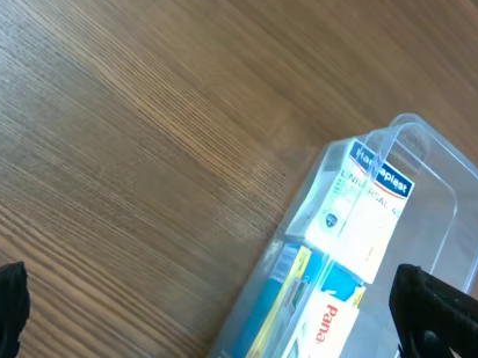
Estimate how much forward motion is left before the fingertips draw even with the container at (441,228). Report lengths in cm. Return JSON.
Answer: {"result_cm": 22}
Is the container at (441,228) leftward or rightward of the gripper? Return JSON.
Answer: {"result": "right"}
